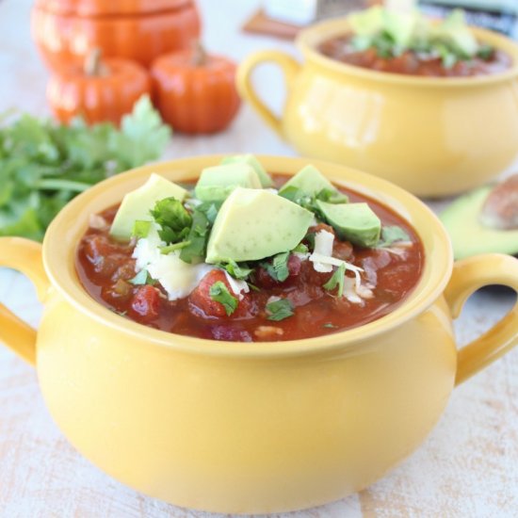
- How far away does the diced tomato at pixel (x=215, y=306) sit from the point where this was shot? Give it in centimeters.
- roughly 33.8 centimeters
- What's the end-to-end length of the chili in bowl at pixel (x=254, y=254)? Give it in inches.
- roughly 4.2 inches
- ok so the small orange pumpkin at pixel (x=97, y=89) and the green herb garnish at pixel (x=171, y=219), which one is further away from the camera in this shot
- the small orange pumpkin
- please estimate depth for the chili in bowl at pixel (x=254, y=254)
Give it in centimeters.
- roughly 34.9 centimeters
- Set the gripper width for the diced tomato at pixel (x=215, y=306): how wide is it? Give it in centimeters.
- roughly 1.8 centimeters
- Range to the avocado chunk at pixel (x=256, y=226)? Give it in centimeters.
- roughly 35.0 centimeters
